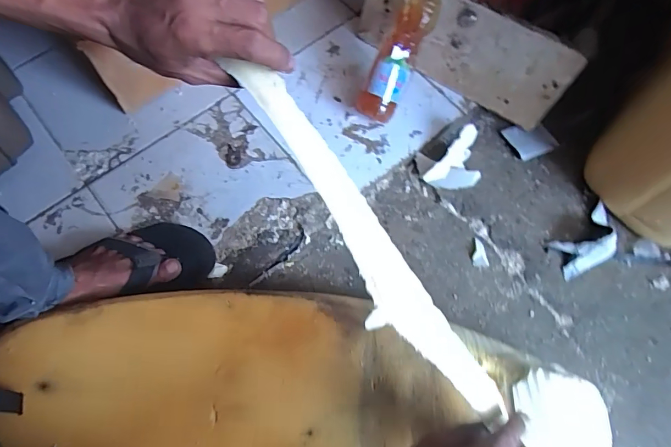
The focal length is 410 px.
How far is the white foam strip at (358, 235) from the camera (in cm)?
34.5
